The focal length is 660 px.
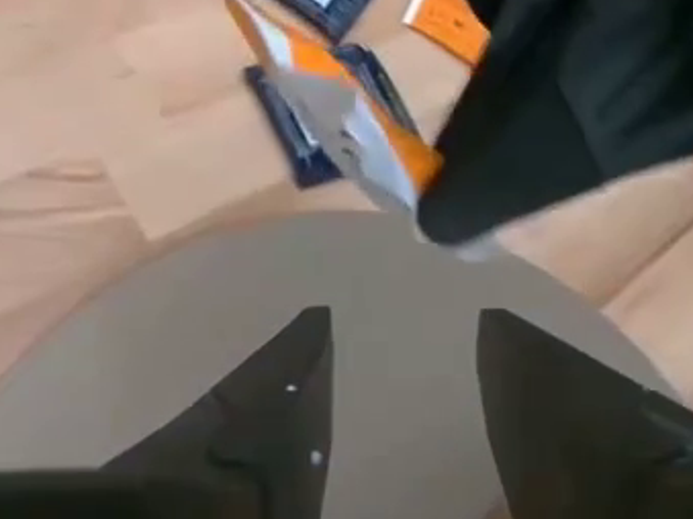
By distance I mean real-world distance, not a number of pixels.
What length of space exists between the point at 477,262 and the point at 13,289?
0.21 metres

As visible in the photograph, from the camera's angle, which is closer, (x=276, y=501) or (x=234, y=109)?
(x=276, y=501)

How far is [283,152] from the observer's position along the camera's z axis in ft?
1.00

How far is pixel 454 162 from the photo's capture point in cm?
13.1

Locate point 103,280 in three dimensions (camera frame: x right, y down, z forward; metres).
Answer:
(-0.092, 0.008, 0.253)

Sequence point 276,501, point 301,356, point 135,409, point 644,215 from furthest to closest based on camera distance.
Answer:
1. point 644,215
2. point 135,409
3. point 301,356
4. point 276,501

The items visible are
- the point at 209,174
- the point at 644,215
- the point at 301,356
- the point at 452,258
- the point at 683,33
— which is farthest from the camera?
the point at 644,215

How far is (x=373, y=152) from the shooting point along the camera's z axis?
0.429 feet

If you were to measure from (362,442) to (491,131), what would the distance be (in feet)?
0.58

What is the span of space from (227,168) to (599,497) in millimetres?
243

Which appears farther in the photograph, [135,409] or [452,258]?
[452,258]

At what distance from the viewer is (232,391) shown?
7.4 cm

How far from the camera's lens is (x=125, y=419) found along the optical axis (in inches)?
9.44

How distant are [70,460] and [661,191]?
35.8 centimetres

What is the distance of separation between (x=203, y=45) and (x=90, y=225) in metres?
0.10

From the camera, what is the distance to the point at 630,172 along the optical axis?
0.14m

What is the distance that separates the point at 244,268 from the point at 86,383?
0.245ft

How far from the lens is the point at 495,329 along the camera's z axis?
100mm

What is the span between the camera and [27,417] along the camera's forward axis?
0.745 ft

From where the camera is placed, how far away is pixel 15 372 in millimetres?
230

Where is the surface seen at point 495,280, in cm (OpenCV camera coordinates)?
(7.4, 1.0, 32.9)

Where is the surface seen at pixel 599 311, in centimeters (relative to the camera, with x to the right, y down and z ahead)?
(13.4, 2.7, 35.1)

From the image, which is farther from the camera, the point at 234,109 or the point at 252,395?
the point at 234,109
